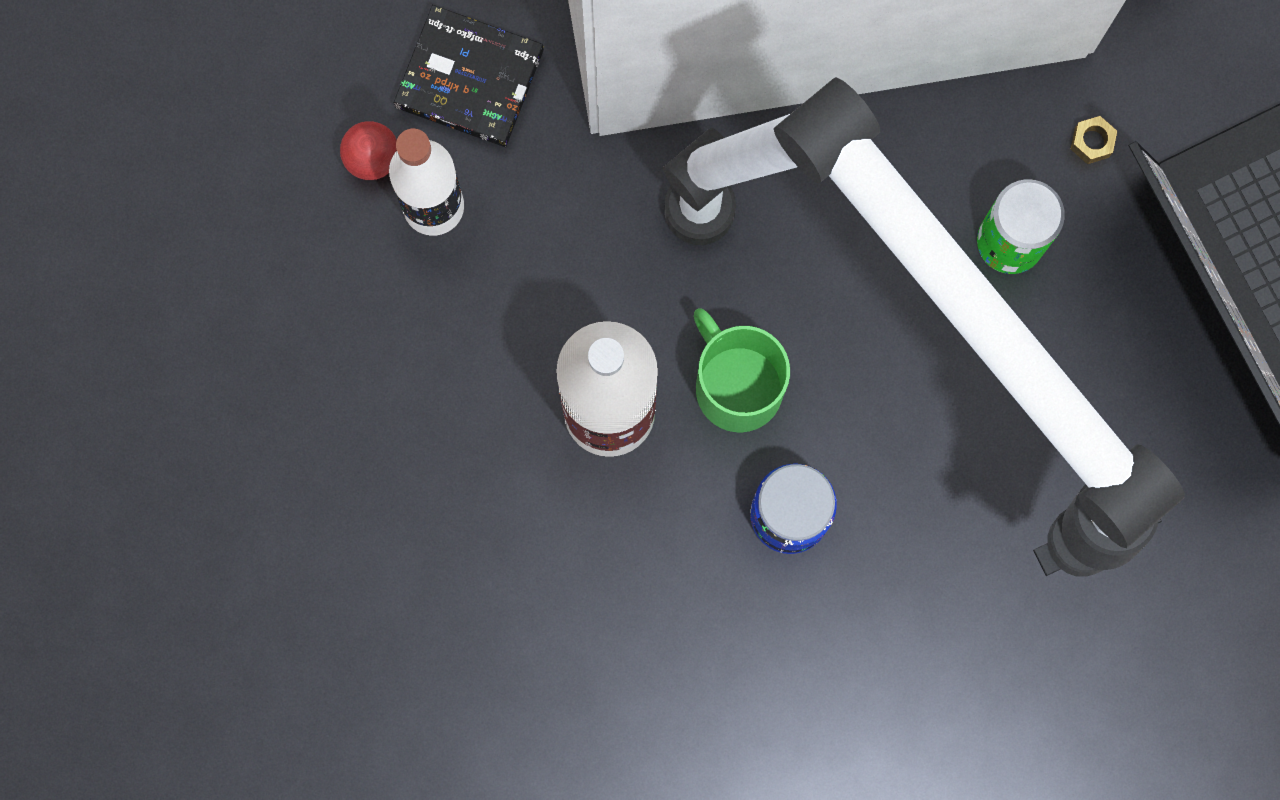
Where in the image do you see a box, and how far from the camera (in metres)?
(468, 76), 2.454 metres

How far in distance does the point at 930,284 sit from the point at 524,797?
30.84 inches

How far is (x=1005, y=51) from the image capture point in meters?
2.410

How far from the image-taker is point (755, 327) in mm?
2331

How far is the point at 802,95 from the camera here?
2444mm

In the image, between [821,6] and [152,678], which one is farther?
[152,678]

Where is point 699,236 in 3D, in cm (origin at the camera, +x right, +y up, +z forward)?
(5.7, 15.7, 241.8)

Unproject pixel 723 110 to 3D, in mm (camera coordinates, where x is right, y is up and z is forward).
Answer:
(81, 282, 2450)

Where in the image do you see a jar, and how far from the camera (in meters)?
(793, 508), 2.300 meters

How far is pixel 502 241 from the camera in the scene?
245.1 centimetres

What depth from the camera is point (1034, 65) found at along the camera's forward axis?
8.131 feet

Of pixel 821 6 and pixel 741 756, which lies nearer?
pixel 821 6

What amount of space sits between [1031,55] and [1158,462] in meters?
0.722

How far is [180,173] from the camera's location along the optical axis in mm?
2461

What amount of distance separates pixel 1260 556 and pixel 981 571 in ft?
0.877

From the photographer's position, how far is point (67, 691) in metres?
2.382

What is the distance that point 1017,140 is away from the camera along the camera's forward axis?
8.097 feet

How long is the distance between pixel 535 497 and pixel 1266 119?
2.633ft

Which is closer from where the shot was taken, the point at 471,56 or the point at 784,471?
the point at 784,471
